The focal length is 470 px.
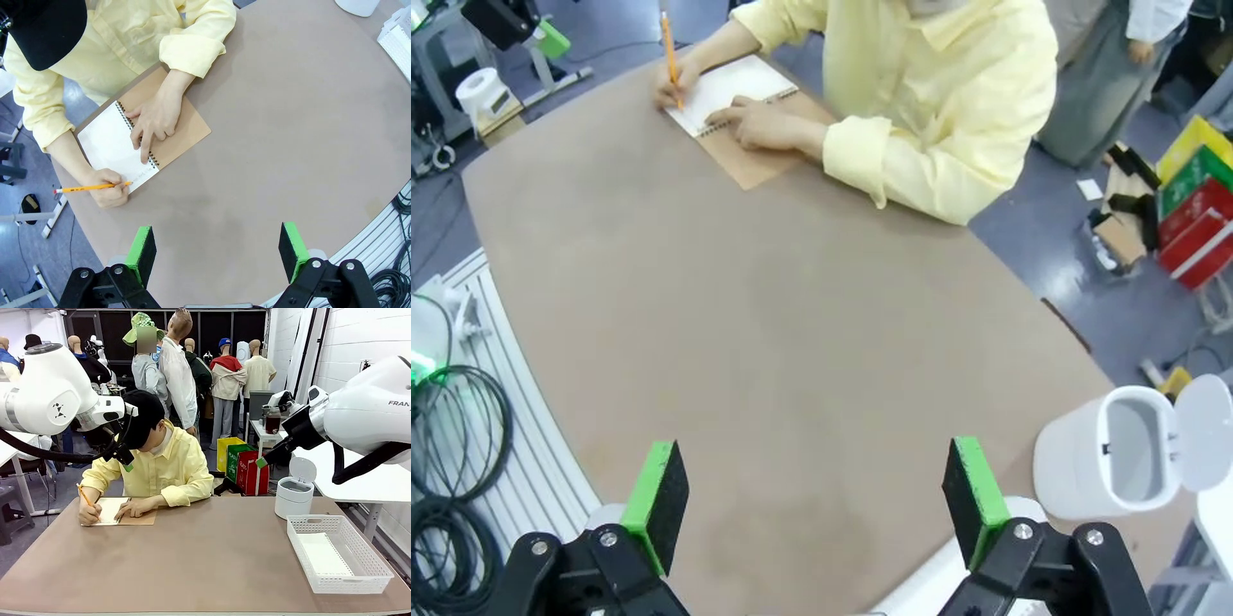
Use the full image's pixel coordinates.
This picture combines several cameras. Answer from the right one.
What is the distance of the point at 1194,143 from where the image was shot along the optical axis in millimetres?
1812

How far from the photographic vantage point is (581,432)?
478 millimetres

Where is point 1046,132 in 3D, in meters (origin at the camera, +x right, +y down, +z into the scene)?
(1.091, -0.915, 1.964)

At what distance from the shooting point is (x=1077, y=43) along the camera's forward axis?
56.76 inches

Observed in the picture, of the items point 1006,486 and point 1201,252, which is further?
point 1201,252

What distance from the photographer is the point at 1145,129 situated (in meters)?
2.36

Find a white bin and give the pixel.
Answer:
[1111, 462]

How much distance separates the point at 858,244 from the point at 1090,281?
1594 mm

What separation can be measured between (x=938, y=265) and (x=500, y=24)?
1.866 ft

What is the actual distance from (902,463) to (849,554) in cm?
11.8

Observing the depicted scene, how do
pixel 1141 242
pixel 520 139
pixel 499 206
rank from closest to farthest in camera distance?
pixel 499 206, pixel 520 139, pixel 1141 242

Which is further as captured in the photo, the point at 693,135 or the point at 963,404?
the point at 693,135

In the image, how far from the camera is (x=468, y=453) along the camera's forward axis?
0.56 metres

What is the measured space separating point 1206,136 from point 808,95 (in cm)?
234.1

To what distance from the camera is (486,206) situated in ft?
1.94

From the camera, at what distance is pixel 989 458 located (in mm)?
512

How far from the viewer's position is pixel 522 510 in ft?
1.80

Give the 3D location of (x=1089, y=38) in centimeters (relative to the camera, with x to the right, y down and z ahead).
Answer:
(107.6, -113.2, 140.8)
